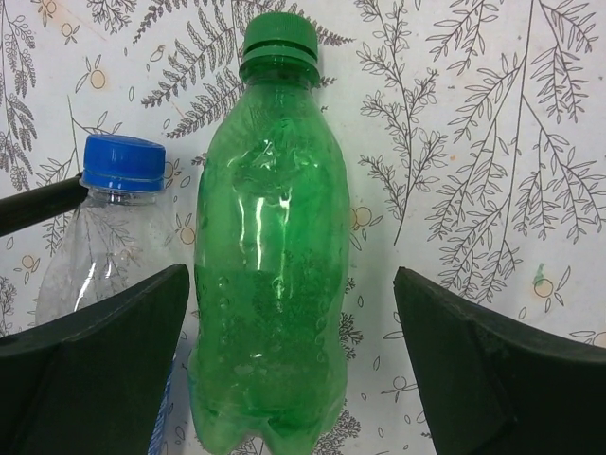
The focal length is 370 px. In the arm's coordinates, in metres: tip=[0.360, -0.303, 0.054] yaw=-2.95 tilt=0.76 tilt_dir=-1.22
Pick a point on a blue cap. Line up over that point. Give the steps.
Blue cap: pixel (123, 163)
Spot straight below the gripper: (292, 275)
Gap right in the image ≈ -0.061 m
Gap up in the image ≈ 0.043 m
Image right, in the arm's axes = (cos(yaw), sin(yaw)) = (cos(-2.95), sin(-2.95)) = (-0.982, -0.190)
Image up, in the arm's axes = (-sin(yaw), cos(yaw)) = (0.190, -0.982)
Move = gap right × image right + gap up × image up = -0.061 × (-0.982, -0.190) + 0.043 × (0.190, -0.982) = (0.068, -0.031) m
Target = tip + move = (0.360, -0.303) + (0.068, -0.031) = (0.428, -0.334) m
Length of the move = √(0.068² + (-0.031)²) = 0.075 m
Lined up already (within 0.02 m)? 0.075 ≥ 0.02, so no
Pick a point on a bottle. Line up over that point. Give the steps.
Bottle: pixel (268, 369)
Spot straight below the gripper: (292, 275)
Gap right in the image ≈ -0.003 m
Gap up in the image ≈ -0.024 m
Image right, in the arm's axes = (cos(yaw), sin(yaw)) = (cos(-2.95), sin(-2.95)) = (-0.982, -0.190)
Image up, in the arm's axes = (-sin(yaw), cos(yaw)) = (0.190, -0.982)
Move = gap right × image right + gap up × image up = -0.003 × (-0.982, -0.190) + (-0.024) × (0.190, -0.982) = (-0.002, 0.024) m
Target = tip + move = (0.360, -0.303) + (-0.002, 0.024) = (0.358, -0.279) m
Length of the move = √((-0.002)² + 0.024²) = 0.024 m
Lined up already (within 0.02 m)? 0.024 ≥ 0.02, so no
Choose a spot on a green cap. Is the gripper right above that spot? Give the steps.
Green cap: pixel (275, 33)
Spot straight below the gripper: (292, 275)
Gap right in the image ≈ -0.006 m
Gap up in the image ≈ 0.092 m
Image right, in the arm's axes = (cos(yaw), sin(yaw)) = (cos(-2.95), sin(-2.95)) = (-0.982, -0.190)
Image up, in the arm's axes = (-sin(yaw), cos(yaw)) = (0.190, -0.982)
Move = gap right × image right + gap up × image up = -0.006 × (-0.982, -0.190) + 0.092 × (0.190, -0.982) = (0.023, -0.089) m
Target = tip + move = (0.360, -0.303) + (0.023, -0.089) = (0.383, -0.392) m
Length of the move = √(0.023² + (-0.089)²) = 0.092 m
Lined up (within 0.02 m)? 0.092 ≥ 0.02, so no
